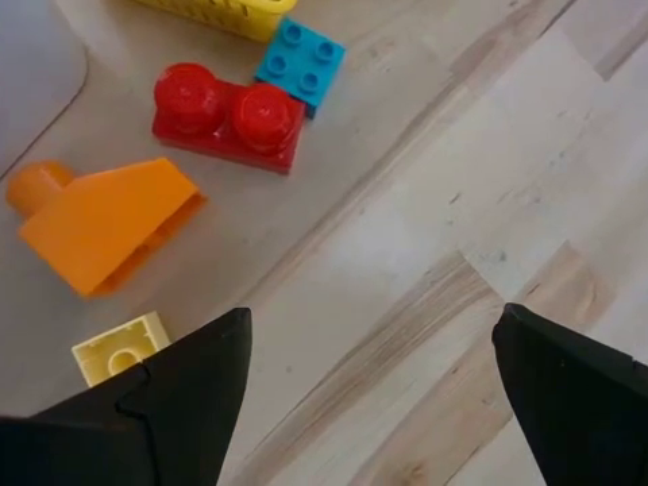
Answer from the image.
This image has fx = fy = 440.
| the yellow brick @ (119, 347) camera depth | 18 centimeters |
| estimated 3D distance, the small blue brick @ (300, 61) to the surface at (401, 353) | 15 centimeters |
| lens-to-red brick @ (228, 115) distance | 18 centimeters |
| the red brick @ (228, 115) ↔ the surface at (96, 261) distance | 8 centimeters |
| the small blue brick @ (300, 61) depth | 20 centimeters |
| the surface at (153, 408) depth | 6 centimeters |
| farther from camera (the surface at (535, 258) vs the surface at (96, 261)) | the surface at (535, 258) |
